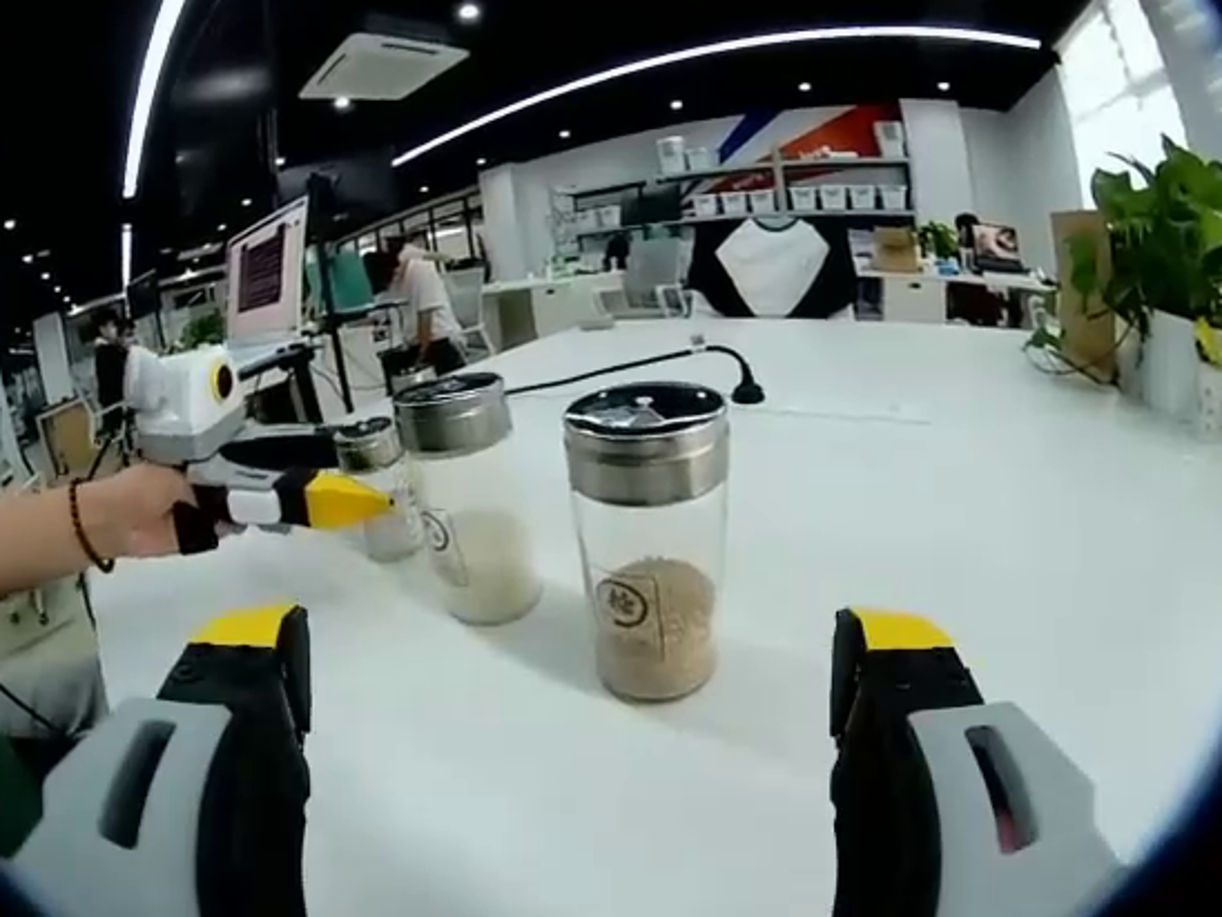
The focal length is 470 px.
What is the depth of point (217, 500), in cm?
21.8
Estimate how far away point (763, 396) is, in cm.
47.5
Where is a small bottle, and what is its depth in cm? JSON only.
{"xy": [369, 449], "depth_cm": 26.5}
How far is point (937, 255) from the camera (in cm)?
211.5
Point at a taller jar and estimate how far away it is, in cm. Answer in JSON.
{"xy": [647, 442], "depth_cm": 12.8}
